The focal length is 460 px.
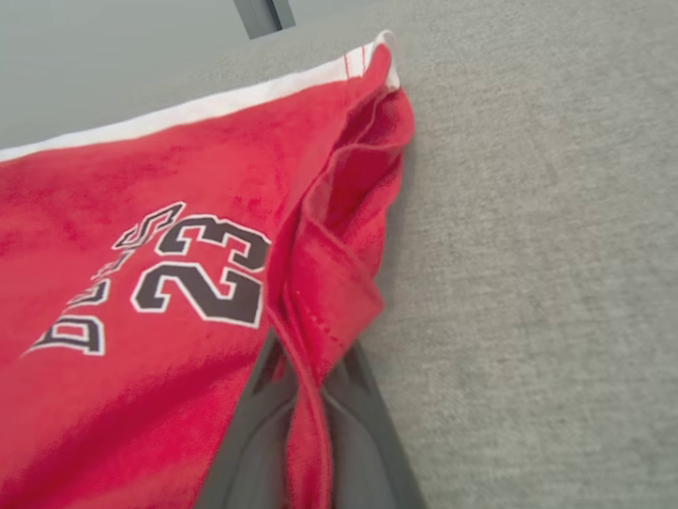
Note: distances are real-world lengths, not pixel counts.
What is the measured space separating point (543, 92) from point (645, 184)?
0.051m

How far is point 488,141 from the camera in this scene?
14.2 cm

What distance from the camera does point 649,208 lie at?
4.34 inches

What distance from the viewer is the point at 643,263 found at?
0.101 meters

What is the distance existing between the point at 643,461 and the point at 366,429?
0.154 ft

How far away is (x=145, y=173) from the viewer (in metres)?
0.153

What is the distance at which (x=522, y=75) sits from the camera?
16.3 cm

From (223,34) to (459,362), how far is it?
0.629 metres

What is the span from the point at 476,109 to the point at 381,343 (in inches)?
3.59

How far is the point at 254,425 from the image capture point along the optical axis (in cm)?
7.0

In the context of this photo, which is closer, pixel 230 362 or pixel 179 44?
pixel 230 362

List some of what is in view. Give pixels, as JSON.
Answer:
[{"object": "thin pinched hem", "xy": [331, 280]}]

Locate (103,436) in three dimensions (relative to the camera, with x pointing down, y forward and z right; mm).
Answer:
(36, 86, -47)

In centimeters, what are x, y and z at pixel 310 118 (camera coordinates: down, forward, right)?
(-4.3, 15.1, -1.0)

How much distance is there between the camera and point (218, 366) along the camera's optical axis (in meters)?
0.093

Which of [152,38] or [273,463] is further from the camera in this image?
[152,38]

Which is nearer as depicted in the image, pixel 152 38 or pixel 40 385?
pixel 40 385

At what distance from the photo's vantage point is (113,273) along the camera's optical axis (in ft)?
0.374
